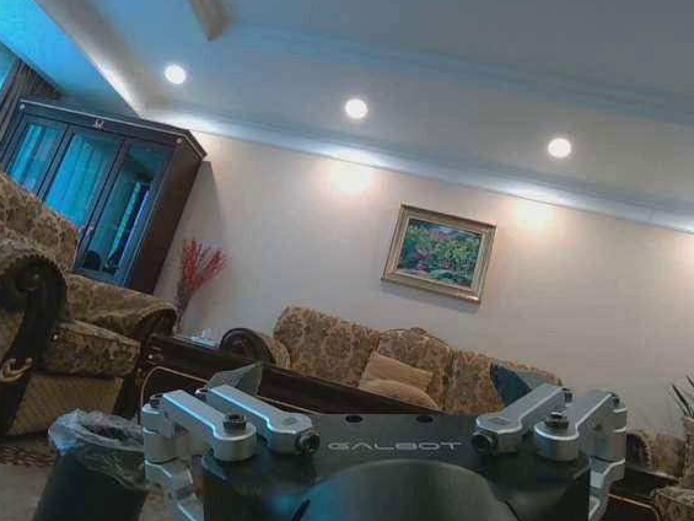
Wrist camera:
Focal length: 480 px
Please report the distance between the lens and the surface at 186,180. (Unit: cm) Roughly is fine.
~409 cm
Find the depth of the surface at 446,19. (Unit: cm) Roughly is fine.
~283 cm
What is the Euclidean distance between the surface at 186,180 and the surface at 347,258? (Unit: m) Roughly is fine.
~1.52 m
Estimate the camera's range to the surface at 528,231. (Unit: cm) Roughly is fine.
~387 cm
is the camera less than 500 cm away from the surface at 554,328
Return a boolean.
true
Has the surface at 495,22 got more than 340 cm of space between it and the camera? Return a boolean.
false
